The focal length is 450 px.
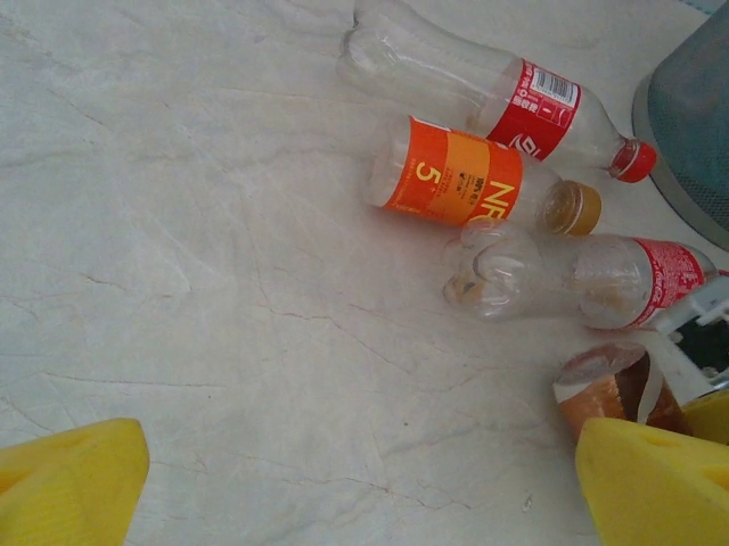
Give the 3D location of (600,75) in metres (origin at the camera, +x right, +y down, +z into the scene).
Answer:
(0.225, -0.185, 0.410)

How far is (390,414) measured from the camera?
0.262 m

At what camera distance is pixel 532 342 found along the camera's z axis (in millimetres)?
301

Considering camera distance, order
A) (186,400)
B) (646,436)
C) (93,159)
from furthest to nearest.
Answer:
(93,159), (186,400), (646,436)

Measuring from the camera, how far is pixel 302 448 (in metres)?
0.244

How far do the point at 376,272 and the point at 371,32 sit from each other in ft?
0.519

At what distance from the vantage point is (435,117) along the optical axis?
0.325 m

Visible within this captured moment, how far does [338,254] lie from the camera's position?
0.940 ft

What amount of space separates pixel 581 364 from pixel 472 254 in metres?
0.096

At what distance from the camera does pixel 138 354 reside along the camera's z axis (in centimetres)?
23.9

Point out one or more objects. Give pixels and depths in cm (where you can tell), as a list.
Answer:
- orange-labelled bottle [467,182]: 26.1 cm
- marble-look table [205,262]: 26.4 cm
- clear red-capped bottle [502,98]

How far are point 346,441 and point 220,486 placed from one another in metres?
0.070

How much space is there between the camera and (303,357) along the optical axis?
260 millimetres

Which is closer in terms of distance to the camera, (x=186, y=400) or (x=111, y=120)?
(x=186, y=400)

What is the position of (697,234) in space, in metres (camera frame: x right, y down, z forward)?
(0.289, -0.034, 0.377)

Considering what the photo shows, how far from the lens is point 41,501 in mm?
64

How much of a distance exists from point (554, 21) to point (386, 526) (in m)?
0.450

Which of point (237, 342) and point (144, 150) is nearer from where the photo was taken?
point (237, 342)
